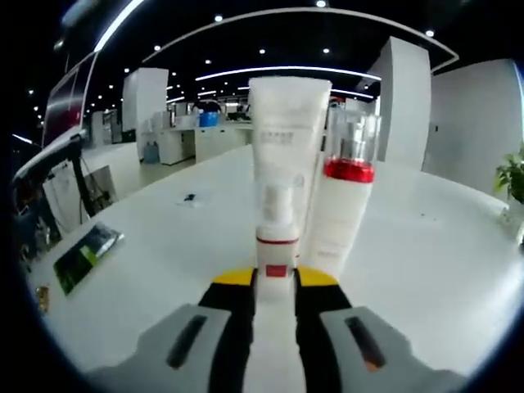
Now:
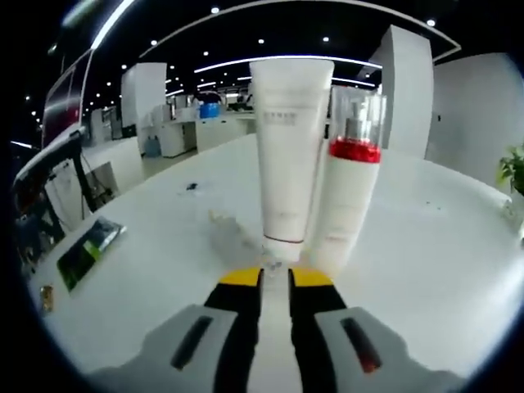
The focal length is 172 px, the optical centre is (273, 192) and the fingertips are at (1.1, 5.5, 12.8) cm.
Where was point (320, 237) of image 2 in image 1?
[313, 251]
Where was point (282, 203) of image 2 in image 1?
[278, 218]
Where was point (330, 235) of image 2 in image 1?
[322, 250]
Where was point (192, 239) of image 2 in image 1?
[189, 248]
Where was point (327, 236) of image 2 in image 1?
[319, 250]
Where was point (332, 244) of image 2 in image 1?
[324, 258]
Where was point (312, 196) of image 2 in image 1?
[306, 212]
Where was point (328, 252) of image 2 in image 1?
[321, 265]
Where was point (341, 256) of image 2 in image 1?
[334, 269]
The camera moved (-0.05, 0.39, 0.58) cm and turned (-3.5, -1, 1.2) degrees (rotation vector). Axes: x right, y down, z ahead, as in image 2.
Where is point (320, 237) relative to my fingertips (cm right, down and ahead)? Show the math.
Same point in image 1: (313, 251)
Lens distortion: small
Corrected for the turn = (313, 251) rotated by (3.5, 1, -1.2) degrees = (317, 239)
Parallax in x = 317 − 320 = -3 px, too small to triangulate
Depth ≈ 13.9 cm
Right of the camera ≈ 4.0 cm
Down from the camera ≈ 3.8 cm
Offset = (right, down, depth) − fingertips = (4.0, 3.8, 13.9) − (1.1, 5.5, 12.8) = (2.9, -1.7, 1.1) cm
Between the fingers? maybe
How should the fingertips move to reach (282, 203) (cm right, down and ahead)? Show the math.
Same point in image 1: (278, 218)
Lens distortion: small
Corrected for the turn = (278, 218) rotated by (3.5, 1, -1.2) degrees = (281, 207)
Parallax in y = 207 − 203 = 4 px, too small to triangulate
Depth ≈ 13.8 cm
Right of the camera = (x − centre x) × depth / focal length = (282 − 273) × 13.8 / 172 = 0.7 cm
Down from the camera = (y − centre y) × depth / focal length = (203 − 192) × 13.8 / 172 = 0.9 cm
Offset = (right, down, depth) − fingertips = (0.7, 0.9, 13.8) − (1.1, 5.5, 12.8) = (-0.4, -4.6, 1.0) cm
Between the fingers? no
